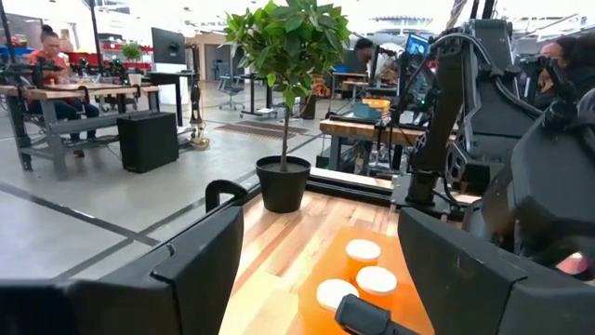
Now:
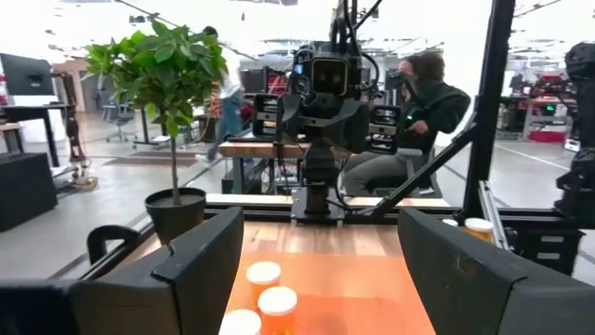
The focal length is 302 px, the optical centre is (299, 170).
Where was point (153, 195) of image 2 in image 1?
[263, 159]
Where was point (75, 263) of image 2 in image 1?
[185, 210]
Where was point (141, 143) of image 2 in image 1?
[247, 113]
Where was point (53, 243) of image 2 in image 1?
[172, 189]
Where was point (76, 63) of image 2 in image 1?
[203, 37]
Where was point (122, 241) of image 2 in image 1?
[232, 196]
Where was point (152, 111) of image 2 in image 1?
[272, 80]
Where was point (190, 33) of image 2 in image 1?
[318, 4]
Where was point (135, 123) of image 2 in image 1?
[244, 94]
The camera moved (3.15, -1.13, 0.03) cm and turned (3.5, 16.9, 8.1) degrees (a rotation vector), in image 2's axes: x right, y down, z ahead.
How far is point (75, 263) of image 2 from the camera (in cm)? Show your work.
Match in image 1: (185, 210)
Lens distortion: small
Corrected for the turn = (185, 210) rotated by (-3.5, -16.9, -8.1) degrees = (75, 264)
Parallax in y = 264 - 263 = 1 px, too small to triangulate
Estimated depth: about 215.5 cm
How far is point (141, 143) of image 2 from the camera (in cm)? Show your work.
Match in image 1: (247, 113)
Lens distortion: small
Corrected for the turn = (247, 113) rotated by (-3.5, -16.9, -8.1) degrees = (141, 142)
Parallax in y = 142 - 143 = -1 px, too small to triangulate
Estimated depth: about 572.0 cm
